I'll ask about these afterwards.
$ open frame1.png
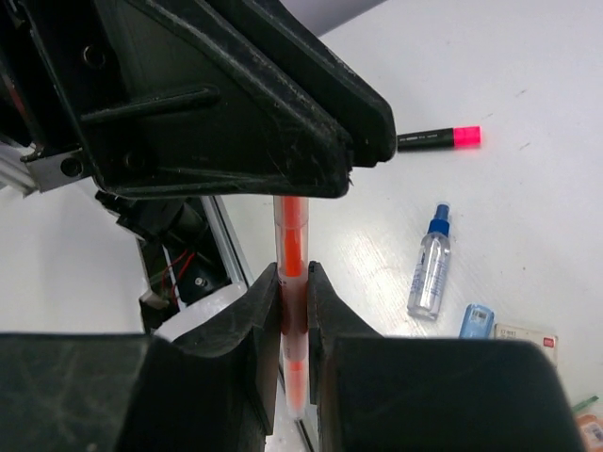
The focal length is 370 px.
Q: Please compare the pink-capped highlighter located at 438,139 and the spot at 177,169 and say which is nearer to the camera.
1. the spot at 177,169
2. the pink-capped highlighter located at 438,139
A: 1.
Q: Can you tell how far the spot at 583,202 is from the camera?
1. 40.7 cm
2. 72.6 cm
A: 1.
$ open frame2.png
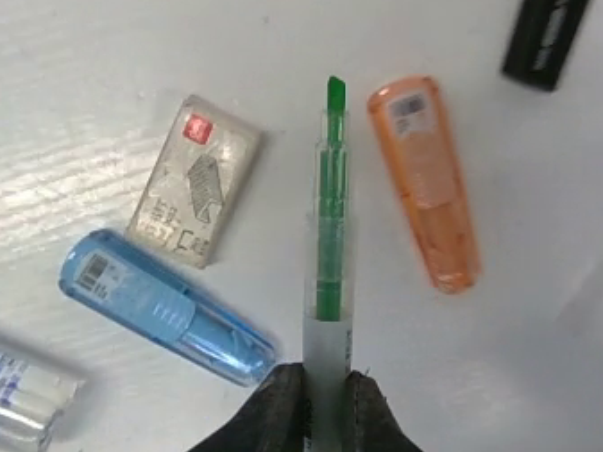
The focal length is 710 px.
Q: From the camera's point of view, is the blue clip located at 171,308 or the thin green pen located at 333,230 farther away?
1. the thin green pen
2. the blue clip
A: 2.
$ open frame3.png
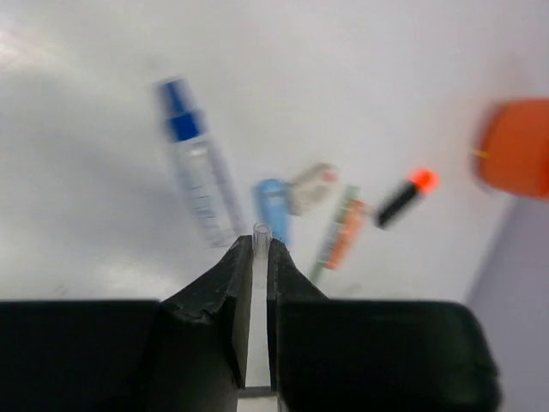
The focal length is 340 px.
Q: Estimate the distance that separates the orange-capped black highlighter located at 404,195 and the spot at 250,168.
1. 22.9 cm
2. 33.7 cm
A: 1.
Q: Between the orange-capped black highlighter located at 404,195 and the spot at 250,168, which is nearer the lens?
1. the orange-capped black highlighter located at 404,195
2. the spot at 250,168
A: 2.
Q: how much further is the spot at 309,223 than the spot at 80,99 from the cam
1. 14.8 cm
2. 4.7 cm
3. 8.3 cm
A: 1.
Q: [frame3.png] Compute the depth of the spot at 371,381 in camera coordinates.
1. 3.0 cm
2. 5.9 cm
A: 1.
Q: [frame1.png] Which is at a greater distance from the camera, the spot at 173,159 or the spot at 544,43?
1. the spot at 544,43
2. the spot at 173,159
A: 1.
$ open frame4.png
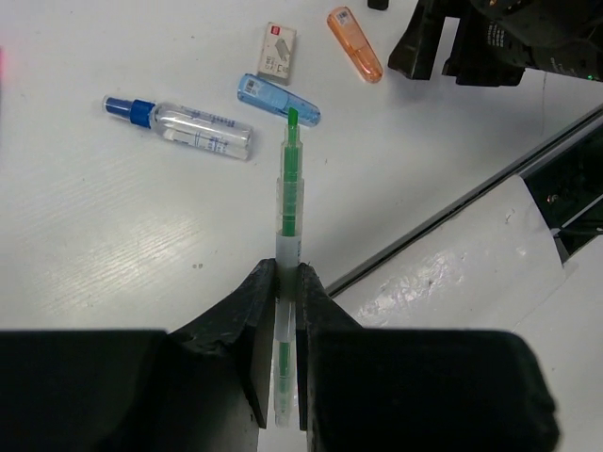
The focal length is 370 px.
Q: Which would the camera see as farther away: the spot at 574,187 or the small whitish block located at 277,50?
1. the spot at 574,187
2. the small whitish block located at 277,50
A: 1.
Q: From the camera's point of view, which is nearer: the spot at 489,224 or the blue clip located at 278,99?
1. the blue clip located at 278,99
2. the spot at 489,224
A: 1.
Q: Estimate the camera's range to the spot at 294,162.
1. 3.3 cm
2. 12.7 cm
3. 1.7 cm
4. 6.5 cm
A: 2.
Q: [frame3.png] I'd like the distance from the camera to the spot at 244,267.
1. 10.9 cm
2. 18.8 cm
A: 1.
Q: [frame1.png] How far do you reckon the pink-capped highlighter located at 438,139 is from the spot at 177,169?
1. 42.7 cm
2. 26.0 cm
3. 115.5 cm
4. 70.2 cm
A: 1.
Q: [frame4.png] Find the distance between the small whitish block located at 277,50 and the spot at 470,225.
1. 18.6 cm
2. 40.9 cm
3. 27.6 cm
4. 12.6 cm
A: 3.
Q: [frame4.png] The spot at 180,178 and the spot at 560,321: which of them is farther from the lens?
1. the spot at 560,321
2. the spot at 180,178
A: 1.
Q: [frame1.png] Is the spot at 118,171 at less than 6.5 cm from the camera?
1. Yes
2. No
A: 2.
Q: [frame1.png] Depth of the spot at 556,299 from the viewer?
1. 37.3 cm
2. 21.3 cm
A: 1.
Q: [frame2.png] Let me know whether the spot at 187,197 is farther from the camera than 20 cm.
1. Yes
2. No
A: 1.
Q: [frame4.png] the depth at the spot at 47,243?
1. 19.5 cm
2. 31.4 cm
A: 2.
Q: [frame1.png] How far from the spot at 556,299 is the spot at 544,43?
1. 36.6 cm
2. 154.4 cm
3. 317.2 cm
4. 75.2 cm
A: 1.
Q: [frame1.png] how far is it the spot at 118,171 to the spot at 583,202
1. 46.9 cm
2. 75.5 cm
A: 1.
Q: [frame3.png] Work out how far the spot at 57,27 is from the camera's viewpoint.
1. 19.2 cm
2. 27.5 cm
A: 1.
